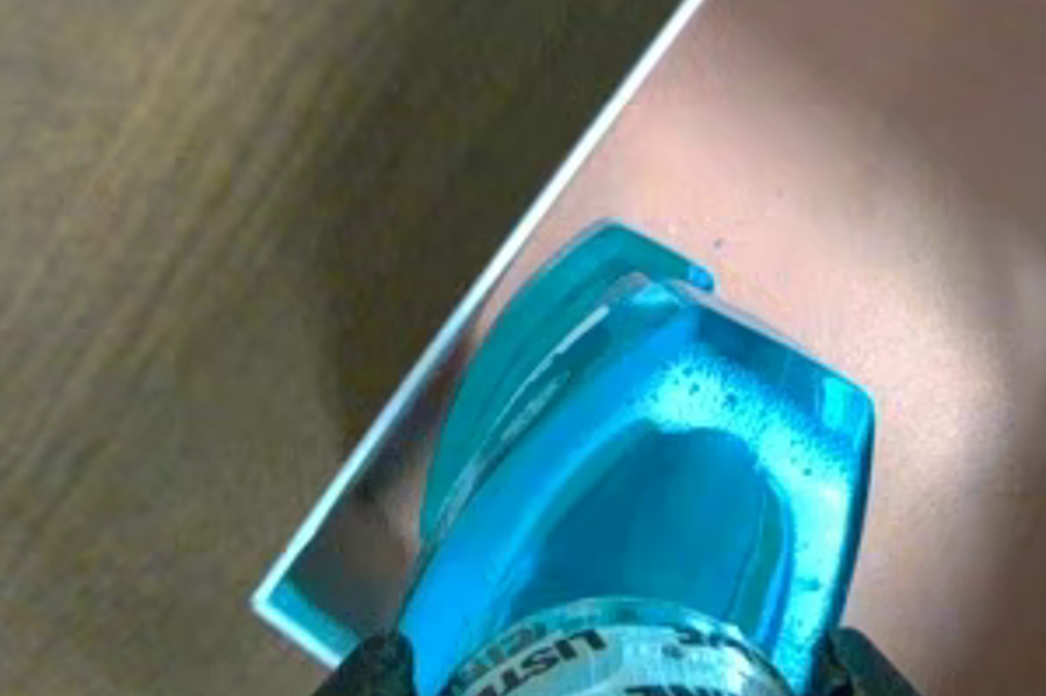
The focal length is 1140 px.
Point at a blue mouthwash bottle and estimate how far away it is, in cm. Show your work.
Pixel: (641, 512)
Edges: (418, 569), (848, 572)
Size in pixels = √((848 − 418)² + (572 − 569)²) = 430 px
Real size ≈ 4.0 cm
Depth = focal length × real size ÷ size in pixels = 1140 × 4.0 ÷ 430 = 10.6 cm
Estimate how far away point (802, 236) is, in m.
0.274
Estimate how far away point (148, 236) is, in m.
0.266
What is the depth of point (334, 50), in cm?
26.8
